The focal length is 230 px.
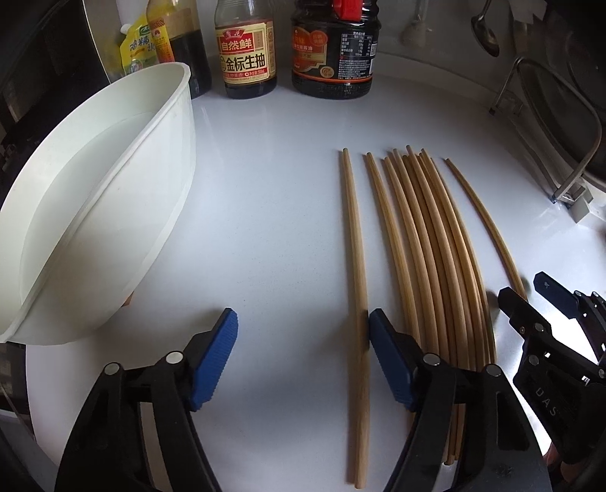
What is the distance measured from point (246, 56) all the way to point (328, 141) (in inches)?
5.39

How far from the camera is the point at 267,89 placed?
0.225 meters

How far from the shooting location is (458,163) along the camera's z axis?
0.604ft

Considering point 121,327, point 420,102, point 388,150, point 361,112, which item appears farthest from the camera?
point 420,102

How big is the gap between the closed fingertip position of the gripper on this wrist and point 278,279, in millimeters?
24

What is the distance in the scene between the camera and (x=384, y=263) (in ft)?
0.450

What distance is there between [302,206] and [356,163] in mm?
63

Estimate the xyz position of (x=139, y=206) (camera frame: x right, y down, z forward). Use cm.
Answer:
(-7.9, -2.3, 9.0)

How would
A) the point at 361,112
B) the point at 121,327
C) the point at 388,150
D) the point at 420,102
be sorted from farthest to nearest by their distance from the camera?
the point at 420,102
the point at 361,112
the point at 388,150
the point at 121,327

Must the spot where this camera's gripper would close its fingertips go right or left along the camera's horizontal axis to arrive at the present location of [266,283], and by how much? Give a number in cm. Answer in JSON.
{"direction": "left", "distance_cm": 2.1}

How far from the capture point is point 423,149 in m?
0.173

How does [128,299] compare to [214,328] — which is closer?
[214,328]

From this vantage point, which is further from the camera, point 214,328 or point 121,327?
point 121,327

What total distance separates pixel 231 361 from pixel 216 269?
0.056m

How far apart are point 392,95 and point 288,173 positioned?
0.691 ft

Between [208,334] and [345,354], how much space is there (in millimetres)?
71

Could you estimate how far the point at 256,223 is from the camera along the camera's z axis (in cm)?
14.9

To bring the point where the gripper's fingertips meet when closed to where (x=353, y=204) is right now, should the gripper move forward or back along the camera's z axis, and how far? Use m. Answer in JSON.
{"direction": "forward", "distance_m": 0.023}

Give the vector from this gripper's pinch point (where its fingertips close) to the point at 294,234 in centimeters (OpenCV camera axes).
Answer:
(-0.5, -4.6, 1.5)

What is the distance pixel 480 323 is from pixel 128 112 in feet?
1.310

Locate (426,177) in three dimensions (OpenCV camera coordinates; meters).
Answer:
(0.102, -0.063, 0.166)

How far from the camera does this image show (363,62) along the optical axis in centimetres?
18.2

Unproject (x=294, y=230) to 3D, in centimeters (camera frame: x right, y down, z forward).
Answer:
(-0.6, -1.4, 14.7)

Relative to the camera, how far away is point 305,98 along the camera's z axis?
22.5 cm

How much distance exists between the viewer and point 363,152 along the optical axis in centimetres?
18.2

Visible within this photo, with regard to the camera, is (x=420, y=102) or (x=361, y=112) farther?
(x=420, y=102)

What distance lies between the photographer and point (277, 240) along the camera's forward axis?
144 mm
